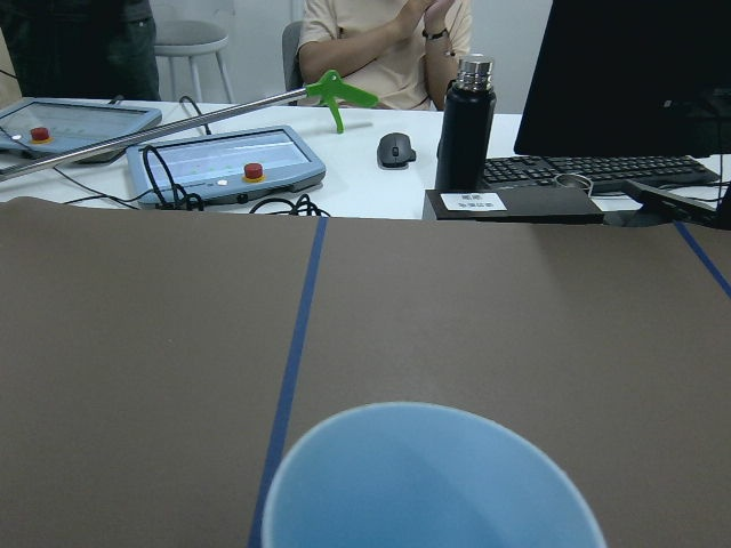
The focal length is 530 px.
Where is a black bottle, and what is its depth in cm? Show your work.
Pixel: (471, 96)
Endpoints: (444, 119), (490, 128)
Span in the image = √((490 - 444)² + (128 - 119)²) = 47 px
Actual span ≈ 6.4 cm
Distance from the camera = focal length · actual span / span in the image = 530 · 6.4 / 47 = 72.2 cm
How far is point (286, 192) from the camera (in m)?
0.848
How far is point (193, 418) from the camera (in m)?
0.362
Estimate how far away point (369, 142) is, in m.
1.052
